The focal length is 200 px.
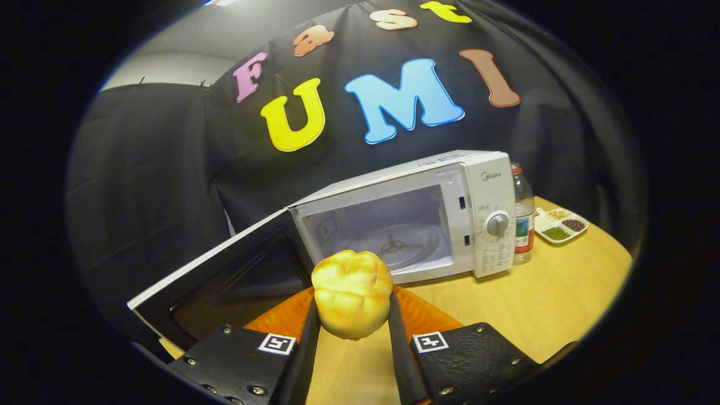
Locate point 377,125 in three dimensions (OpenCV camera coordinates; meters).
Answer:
(0.060, -0.291, 0.605)

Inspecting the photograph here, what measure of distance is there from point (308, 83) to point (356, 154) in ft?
1.339

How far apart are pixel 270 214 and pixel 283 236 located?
1.962ft

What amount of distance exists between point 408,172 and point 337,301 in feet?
0.778

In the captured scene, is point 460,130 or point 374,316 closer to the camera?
point 374,316

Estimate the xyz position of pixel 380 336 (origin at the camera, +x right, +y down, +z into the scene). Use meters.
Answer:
(0.035, 0.242, 0.243)

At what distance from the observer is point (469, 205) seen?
10.50 inches

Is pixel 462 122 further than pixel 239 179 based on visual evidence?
No

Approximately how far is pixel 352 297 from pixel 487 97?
28.59 inches

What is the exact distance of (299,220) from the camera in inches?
13.74

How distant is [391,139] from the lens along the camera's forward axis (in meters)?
0.607

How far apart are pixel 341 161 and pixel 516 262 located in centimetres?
62.4

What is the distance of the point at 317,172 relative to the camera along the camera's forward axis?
722mm

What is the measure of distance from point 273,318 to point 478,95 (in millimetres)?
755

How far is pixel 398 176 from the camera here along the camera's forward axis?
29.5 centimetres

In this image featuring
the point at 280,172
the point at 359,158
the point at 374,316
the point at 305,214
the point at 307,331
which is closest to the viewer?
the point at 307,331

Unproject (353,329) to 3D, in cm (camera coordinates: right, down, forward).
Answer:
(-0.3, 9.0, 9.9)

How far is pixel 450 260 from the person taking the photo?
1.103 ft

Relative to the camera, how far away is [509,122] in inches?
18.42

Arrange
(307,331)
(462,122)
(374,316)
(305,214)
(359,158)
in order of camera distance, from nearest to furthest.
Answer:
1. (307,331)
2. (374,316)
3. (305,214)
4. (462,122)
5. (359,158)

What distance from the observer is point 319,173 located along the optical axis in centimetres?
72.1

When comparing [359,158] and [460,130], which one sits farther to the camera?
[359,158]

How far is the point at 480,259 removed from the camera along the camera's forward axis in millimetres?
282
